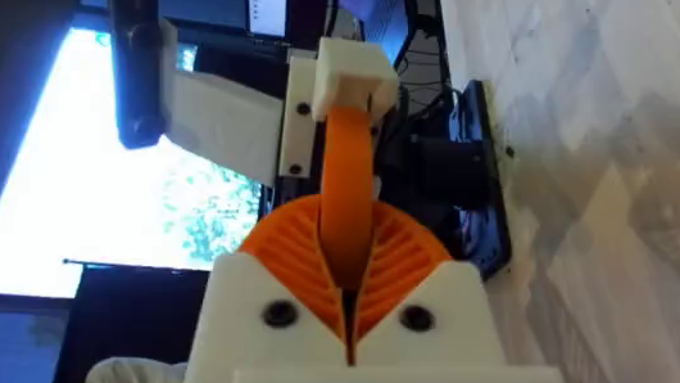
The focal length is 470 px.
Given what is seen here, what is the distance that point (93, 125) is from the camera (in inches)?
111.61

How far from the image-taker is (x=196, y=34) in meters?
3.234

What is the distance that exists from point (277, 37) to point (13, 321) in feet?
5.915

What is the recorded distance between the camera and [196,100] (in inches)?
12.37

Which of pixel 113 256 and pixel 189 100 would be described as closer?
pixel 189 100

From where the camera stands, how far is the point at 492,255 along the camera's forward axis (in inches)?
15.69

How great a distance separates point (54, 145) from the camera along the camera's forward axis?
106.69 inches

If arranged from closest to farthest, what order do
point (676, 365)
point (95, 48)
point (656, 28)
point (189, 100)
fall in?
1. point (676, 365)
2. point (656, 28)
3. point (189, 100)
4. point (95, 48)

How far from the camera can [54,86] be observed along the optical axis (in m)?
2.863

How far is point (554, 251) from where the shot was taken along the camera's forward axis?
1.074 feet

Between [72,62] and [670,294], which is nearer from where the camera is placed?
[670,294]

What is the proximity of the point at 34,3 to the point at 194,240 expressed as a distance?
1.938 metres

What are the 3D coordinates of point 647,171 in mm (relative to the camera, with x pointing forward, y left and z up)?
(250, -164, 11)

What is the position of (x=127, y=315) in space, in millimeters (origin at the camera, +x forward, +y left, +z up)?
(1916, 865, -506)

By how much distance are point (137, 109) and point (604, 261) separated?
309mm

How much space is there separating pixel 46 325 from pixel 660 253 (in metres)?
2.548

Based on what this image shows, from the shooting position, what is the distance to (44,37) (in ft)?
9.776

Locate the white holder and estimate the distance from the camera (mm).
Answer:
(352, 73), 210 mm
